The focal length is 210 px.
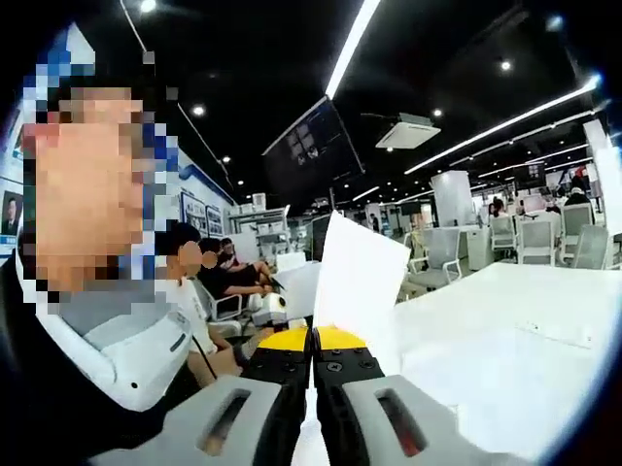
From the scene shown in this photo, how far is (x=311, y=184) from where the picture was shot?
93.9cm

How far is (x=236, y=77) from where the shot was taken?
1.745m

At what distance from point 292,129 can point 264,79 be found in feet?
5.818

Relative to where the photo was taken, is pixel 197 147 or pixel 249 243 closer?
pixel 197 147

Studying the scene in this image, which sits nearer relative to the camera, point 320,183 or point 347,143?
point 347,143

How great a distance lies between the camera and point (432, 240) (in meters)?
2.436

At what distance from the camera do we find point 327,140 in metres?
0.767

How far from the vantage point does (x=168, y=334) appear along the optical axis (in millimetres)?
147

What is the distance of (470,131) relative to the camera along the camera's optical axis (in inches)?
112.41

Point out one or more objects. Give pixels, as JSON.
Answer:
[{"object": "white table", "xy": [505, 340]}, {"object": "seated person", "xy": [219, 282]}]

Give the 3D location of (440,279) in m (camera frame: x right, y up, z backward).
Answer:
(1.419, -0.475, -1.893)

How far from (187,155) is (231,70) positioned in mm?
1542

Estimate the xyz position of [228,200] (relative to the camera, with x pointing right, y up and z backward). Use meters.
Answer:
(-2.253, 0.971, -5.222)

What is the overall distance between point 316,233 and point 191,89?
7.820ft

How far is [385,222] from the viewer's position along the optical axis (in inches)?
216.72

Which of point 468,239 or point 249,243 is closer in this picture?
point 468,239

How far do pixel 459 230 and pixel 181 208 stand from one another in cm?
357.4

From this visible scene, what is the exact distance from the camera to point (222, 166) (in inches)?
158.38
